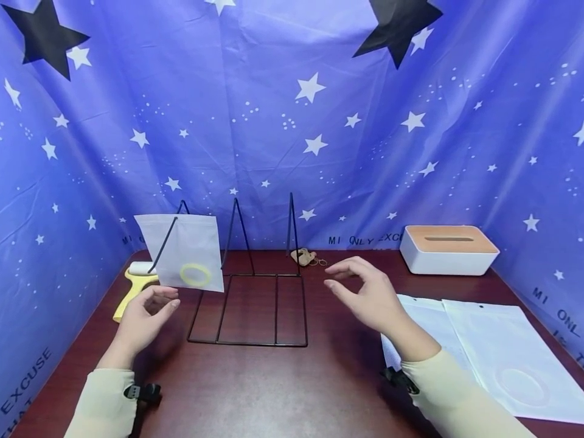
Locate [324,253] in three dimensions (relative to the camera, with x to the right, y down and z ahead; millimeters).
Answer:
(108, 133, 999)

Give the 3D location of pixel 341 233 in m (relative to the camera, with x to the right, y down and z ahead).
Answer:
(0.138, 0.047, 0.840)

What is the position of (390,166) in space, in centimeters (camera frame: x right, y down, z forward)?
(22.8, -13.9, 71.0)

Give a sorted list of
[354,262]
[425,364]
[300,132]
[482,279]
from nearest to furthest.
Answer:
[425,364] → [354,262] → [300,132] → [482,279]

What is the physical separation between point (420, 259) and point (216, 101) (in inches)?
24.14

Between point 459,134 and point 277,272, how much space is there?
542 millimetres

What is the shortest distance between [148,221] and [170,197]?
186mm

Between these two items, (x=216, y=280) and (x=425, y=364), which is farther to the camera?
(x=216, y=280)

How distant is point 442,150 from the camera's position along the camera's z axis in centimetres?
67.1

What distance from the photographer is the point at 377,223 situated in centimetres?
79.6

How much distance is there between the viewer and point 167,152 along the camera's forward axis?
2.011 ft

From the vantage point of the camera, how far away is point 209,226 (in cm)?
54.2

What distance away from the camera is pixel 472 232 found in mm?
797

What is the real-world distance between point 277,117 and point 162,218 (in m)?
0.32

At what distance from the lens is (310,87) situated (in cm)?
52.6

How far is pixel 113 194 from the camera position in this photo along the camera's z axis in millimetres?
705

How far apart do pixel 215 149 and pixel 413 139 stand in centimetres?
43.7

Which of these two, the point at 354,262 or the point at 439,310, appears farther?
the point at 439,310

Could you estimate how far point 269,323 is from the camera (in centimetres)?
63.5

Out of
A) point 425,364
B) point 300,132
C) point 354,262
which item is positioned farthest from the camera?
point 300,132

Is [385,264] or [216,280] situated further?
[385,264]

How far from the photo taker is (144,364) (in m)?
0.54

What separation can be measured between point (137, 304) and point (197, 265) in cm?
15.6
